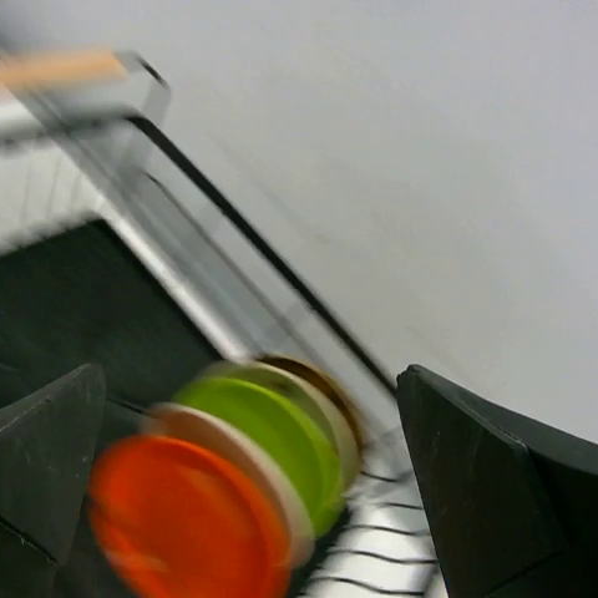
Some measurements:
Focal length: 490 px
Which side of the image has the orange plate at [185, 528] in it, left or right?
Left

If someone blew on the orange plate at [185, 528] from the side facing away from the middle of the photo, which way would it drift in the image, left or right?
Right

